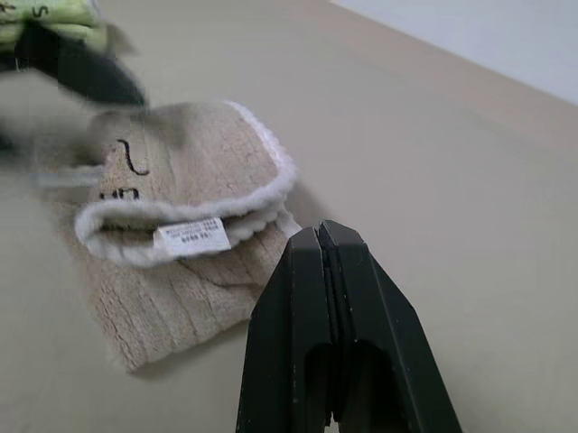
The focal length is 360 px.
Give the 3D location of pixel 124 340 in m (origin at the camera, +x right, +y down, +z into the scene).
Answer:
(-0.063, 0.049, 0.140)

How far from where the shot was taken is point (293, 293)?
0.213 ft

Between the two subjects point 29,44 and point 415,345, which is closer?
point 415,345

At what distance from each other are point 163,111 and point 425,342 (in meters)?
0.185

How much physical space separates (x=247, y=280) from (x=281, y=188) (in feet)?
0.140

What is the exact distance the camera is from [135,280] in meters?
0.144

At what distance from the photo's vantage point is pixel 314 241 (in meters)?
0.081

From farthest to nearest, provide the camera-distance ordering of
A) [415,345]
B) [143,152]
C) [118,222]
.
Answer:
[143,152] > [118,222] > [415,345]

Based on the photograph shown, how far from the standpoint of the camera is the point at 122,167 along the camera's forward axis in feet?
0.554

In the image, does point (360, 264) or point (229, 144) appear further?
point (229, 144)

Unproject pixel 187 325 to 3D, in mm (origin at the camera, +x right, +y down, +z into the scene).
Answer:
(-39, 44, 143)

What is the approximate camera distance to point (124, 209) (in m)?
0.126

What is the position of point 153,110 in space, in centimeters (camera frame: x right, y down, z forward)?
(-7.4, -6.0, 20.1)

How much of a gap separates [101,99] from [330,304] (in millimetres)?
160

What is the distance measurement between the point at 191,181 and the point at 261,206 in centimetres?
3.7

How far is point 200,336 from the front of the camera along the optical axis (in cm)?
14.6

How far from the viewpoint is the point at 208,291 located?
14.6 centimetres

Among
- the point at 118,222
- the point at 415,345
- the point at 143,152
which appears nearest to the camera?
the point at 415,345

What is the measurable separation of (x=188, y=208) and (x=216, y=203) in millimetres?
11

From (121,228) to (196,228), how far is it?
1.09 inches

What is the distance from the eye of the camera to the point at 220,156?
0.177 metres

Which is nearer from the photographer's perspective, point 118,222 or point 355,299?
point 355,299

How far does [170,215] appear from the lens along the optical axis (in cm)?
13.2
